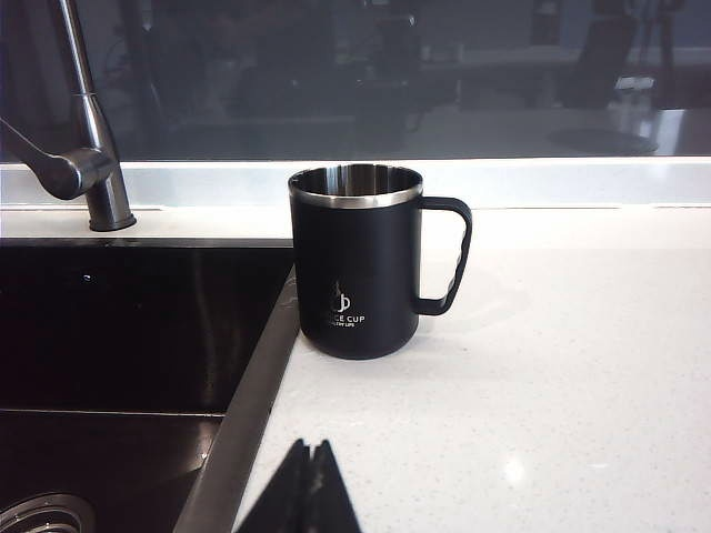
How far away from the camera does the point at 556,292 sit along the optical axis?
0.404 m

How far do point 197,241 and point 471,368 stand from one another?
0.319 metres

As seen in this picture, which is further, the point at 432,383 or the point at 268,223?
the point at 268,223

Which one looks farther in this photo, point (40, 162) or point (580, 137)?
point (580, 137)

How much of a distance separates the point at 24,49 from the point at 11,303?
11.37 inches

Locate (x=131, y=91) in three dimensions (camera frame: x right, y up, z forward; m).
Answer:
(-0.267, 0.201, 0.589)

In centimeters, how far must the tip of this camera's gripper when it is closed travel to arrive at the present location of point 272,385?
20.9

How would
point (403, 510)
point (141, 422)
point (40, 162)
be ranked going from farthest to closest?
point (141, 422) → point (40, 162) → point (403, 510)

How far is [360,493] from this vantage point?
0.753ft

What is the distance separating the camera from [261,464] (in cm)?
24.5

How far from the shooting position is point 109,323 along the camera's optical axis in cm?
53.1

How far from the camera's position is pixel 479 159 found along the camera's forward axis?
1.996 feet

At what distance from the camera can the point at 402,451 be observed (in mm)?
253

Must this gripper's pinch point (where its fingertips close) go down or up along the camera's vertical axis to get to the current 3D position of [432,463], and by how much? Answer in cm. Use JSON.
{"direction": "down", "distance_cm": 5.9}

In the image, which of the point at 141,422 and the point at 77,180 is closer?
the point at 77,180

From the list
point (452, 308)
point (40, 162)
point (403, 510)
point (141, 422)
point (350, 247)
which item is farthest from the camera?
point (141, 422)

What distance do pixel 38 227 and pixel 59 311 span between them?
112 millimetres

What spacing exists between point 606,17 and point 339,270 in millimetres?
455

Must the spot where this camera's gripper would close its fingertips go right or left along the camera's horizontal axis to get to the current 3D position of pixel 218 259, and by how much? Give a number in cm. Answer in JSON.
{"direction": "left", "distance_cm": 13.2}

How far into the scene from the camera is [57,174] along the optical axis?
0.481m

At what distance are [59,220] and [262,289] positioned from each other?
0.278 m

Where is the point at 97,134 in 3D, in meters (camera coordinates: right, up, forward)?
(-0.275, 0.135, 0.528)

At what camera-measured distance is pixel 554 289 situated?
1.345 ft

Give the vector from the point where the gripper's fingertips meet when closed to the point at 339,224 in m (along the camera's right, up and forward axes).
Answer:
(-0.004, 0.060, 0.189)

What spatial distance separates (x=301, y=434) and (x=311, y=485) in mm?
186

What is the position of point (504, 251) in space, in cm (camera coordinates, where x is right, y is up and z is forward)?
(13.6, 1.3, 48.2)

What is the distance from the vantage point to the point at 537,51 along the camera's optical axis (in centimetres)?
55.8
